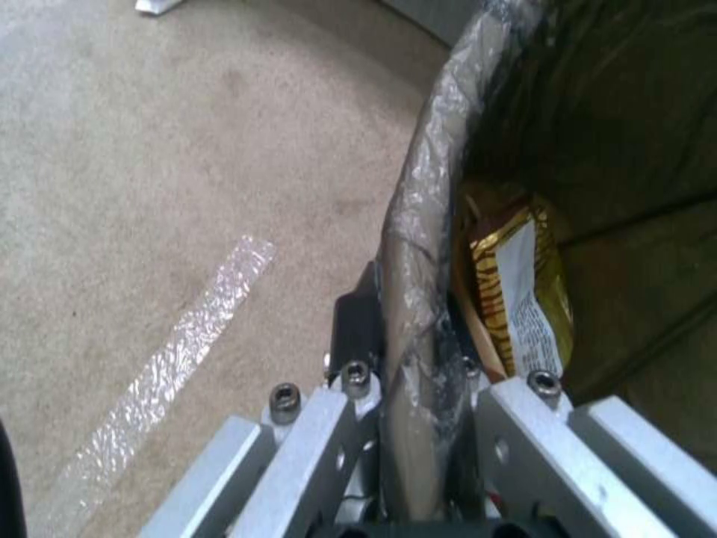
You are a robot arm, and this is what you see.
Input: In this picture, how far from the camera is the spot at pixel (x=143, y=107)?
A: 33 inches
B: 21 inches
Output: B
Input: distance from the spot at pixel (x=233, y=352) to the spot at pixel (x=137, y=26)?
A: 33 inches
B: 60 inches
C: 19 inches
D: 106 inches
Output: C
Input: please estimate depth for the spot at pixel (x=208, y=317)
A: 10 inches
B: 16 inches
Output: B
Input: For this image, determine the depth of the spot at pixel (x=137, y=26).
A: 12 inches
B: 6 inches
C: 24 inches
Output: C
